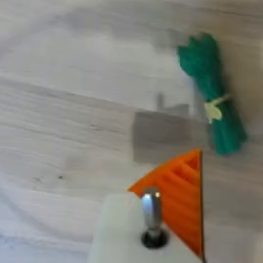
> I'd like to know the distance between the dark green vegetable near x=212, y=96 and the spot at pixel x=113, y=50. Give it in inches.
3.6 in
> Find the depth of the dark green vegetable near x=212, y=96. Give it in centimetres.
28.8 cm
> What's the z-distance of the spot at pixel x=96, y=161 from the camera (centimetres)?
32.7 cm
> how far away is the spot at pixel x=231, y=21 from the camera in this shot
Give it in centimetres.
29.7 cm
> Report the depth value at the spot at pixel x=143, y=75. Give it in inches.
12.2 in
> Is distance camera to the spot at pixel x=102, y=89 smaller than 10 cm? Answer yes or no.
no
